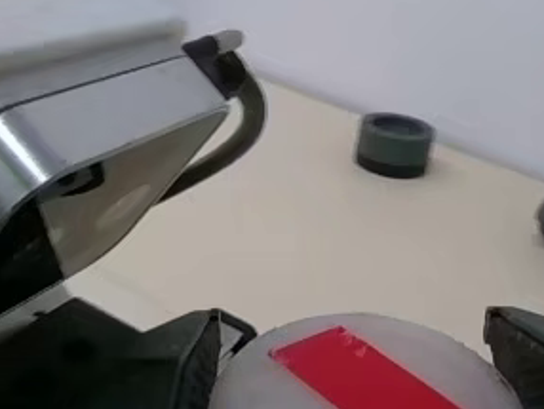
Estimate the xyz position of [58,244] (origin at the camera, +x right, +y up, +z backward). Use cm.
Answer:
(-3.1, -0.6, -10.8)

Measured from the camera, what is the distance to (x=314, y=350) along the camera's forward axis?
0.091 meters

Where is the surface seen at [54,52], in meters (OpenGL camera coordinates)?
(-0.026, 0.018, -0.090)

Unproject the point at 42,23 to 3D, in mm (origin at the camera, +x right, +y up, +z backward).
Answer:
(-27, 21, -91)

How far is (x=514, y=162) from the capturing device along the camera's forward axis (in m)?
0.669

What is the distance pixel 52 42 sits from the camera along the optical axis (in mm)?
90

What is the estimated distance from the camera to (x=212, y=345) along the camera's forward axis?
0.306 ft

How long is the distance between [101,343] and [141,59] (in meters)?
0.066

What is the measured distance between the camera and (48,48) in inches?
3.53

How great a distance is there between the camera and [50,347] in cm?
14.1

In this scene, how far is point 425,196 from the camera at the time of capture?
0.594 metres

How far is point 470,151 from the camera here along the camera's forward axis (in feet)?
2.269

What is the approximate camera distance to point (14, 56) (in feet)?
0.281
